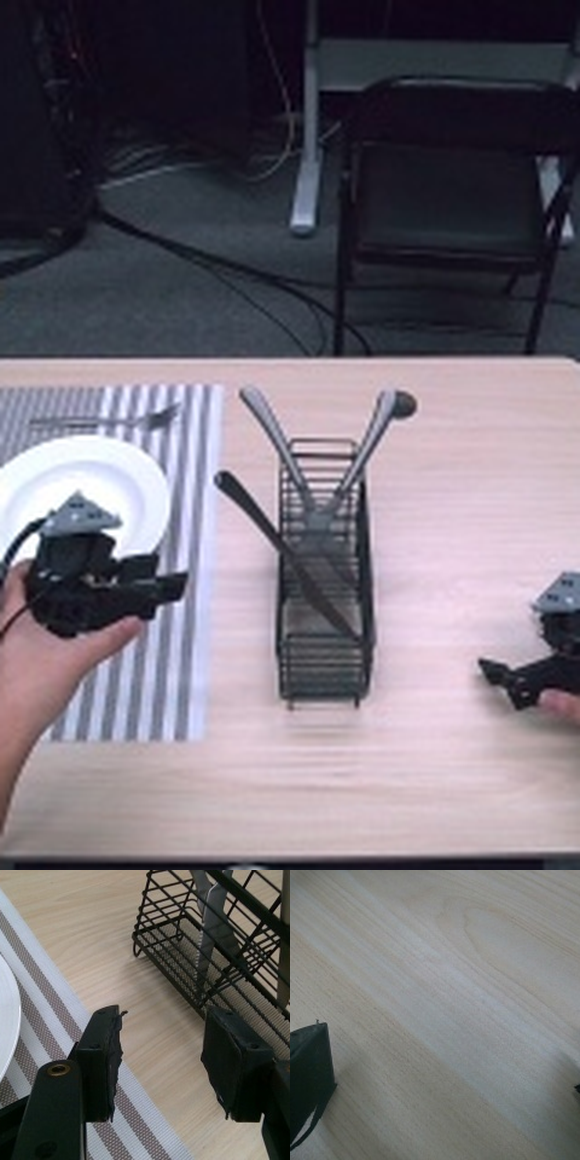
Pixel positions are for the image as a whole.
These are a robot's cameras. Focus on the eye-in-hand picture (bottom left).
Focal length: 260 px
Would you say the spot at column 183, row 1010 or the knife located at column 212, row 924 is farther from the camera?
the spot at column 183, row 1010
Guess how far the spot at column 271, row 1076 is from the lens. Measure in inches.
2.9 inches
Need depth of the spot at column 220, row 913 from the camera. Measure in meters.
0.218 meters
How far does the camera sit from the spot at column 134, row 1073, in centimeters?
21.9 centimeters
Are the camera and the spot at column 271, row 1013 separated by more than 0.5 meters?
no
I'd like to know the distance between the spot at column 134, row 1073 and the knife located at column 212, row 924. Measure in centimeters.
13.9 centimeters
